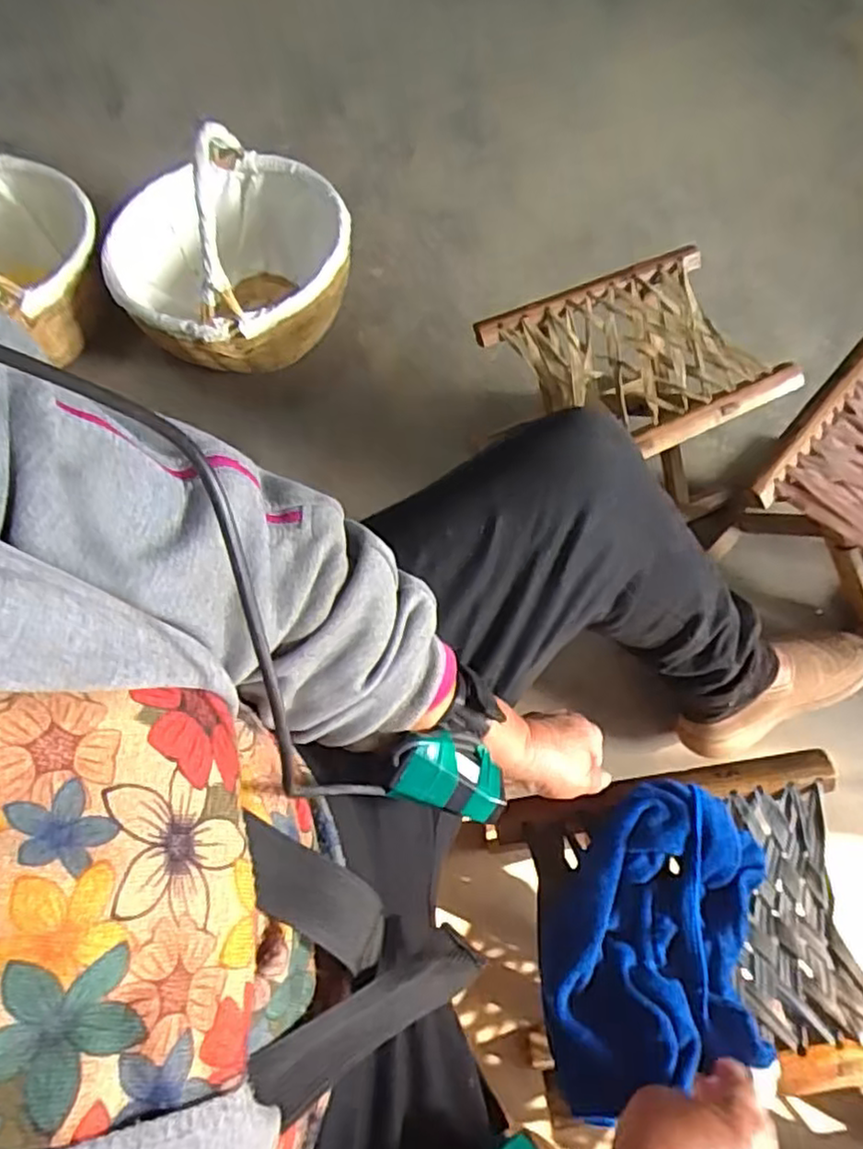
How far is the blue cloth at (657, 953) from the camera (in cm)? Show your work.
Edge pixels: (657, 784), (657, 1086)
Real span ≈ 21.5 cm
Span in the image = 1086 - 784 = 302 px
Focal length ≈ 700 px
Depth = focal length · real span / span in the image = 700 · 21.5 / 302 = 49.8 cm
